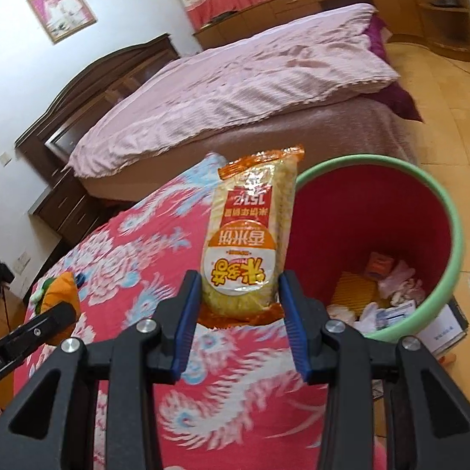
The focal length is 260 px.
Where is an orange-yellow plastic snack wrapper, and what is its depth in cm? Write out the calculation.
Location: (248, 230)
Endpoints: (209, 222), (288, 236)
Apparent size = √((288 − 209)² + (236 − 222)²) = 80 px
Physical size ≈ 4.0 cm
Depth = focal length × physical size ÷ apparent size = 260 × 4.0 ÷ 80 = 13.0 cm
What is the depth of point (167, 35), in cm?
251.3
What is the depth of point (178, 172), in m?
1.03
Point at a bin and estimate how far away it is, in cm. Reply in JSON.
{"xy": [362, 204], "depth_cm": 35.2}
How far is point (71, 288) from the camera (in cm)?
16.3
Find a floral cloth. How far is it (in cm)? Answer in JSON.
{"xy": [241, 407], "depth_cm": 16.3}
